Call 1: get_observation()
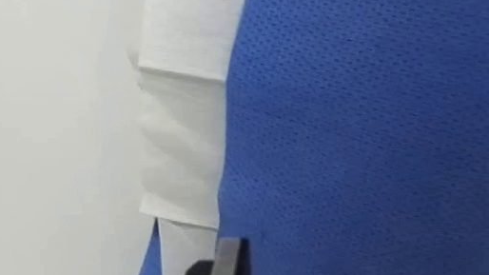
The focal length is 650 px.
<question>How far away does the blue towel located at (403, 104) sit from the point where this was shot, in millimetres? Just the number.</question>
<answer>286</answer>
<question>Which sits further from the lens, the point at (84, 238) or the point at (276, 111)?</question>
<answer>point at (84, 238)</answer>
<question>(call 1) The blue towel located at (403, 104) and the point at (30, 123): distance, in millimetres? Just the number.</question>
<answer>227</answer>
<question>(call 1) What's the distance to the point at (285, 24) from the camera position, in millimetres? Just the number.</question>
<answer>307</answer>
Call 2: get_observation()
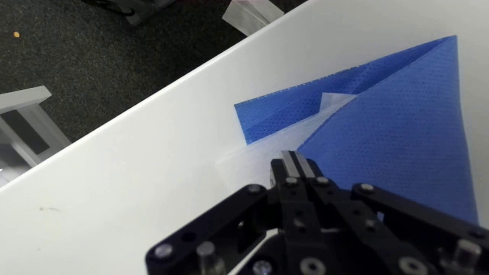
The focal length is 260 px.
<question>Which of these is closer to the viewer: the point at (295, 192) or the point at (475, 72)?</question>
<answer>point at (295, 192)</answer>
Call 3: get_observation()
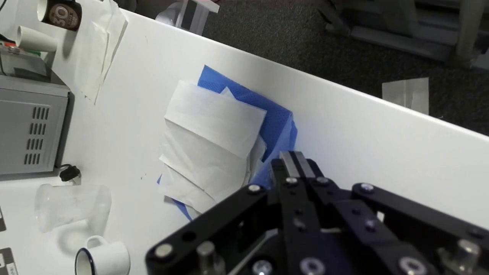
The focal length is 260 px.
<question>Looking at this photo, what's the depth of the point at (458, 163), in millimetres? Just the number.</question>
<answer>240</answer>
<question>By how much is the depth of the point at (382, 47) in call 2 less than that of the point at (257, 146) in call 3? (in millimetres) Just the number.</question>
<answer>138</answer>
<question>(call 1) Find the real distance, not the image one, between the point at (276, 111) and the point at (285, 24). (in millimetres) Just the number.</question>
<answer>41</answer>
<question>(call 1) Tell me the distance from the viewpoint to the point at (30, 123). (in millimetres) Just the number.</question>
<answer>400</answer>
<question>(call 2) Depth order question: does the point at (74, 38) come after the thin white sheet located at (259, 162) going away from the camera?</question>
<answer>yep</answer>
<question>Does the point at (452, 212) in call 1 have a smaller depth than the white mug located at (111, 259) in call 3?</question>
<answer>yep</answer>
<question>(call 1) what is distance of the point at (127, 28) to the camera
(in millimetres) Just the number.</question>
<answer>365</answer>
